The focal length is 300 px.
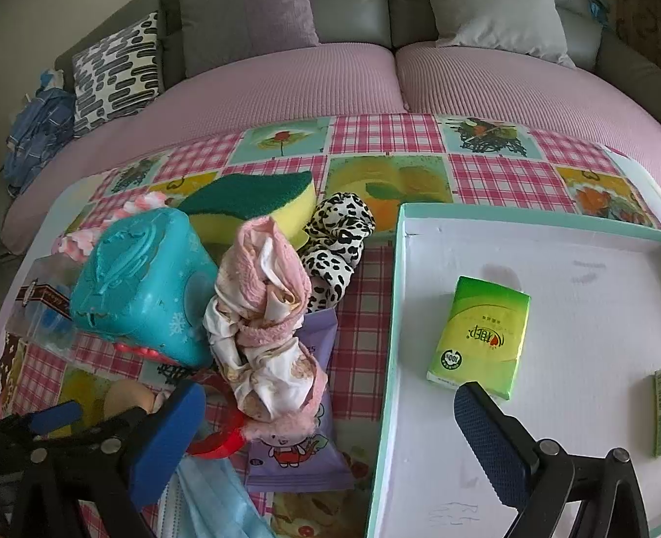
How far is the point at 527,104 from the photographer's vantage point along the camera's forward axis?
34.4cm

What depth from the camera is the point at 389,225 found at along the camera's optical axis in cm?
22.9

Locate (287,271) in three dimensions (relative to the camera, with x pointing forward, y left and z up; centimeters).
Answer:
(12.9, 1.8, -0.1)

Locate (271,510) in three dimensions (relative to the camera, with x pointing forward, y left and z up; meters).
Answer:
(0.125, 0.033, -0.133)

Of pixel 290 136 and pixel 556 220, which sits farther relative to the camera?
pixel 290 136

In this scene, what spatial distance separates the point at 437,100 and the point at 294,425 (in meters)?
0.460

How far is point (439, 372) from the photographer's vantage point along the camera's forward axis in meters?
0.135

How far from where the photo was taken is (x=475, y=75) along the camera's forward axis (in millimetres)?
413

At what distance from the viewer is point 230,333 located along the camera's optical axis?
0.452ft

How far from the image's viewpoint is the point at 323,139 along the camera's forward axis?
31.6 cm

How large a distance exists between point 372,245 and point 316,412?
12.7 cm

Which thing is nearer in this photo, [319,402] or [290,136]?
[319,402]

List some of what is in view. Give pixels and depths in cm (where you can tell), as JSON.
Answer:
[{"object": "purple packet", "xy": [298, 457], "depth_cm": 12.8}, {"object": "blue face mask", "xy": [214, 521], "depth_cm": 10.8}, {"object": "leopard scrunchie", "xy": [339, 237], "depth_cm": 17.9}, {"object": "yellow-green sponge", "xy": [253, 200], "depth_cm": 18.3}, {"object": "white tray", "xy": [584, 373]}, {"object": "pink bundled cloth", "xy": [267, 321], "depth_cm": 12.9}]

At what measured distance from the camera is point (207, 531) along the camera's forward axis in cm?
10.5

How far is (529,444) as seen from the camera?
5.8 cm

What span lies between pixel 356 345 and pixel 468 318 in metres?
0.068

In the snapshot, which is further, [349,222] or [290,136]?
[290,136]

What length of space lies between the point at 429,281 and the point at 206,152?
32.2 centimetres
